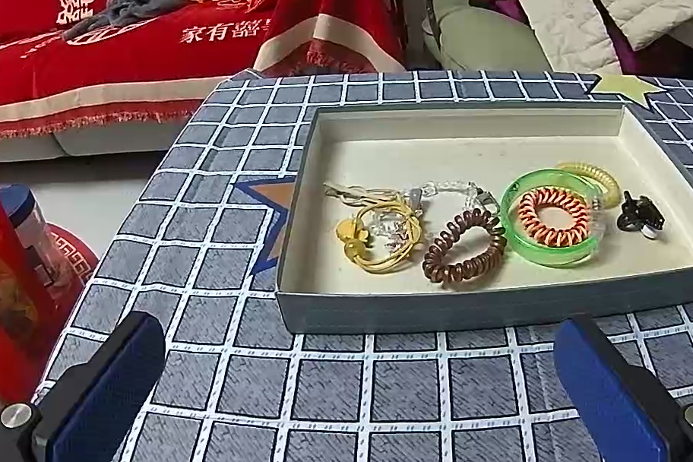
> Let me know the depth of the brown coil at (477,266). In inches, please.
10.5 in.
> Camera distance of the tray at (401,146) (inches)?
15.9 in.
> What width must the gripper clear to close on the brown coil at (477,266) (inches)?
1.5 in.
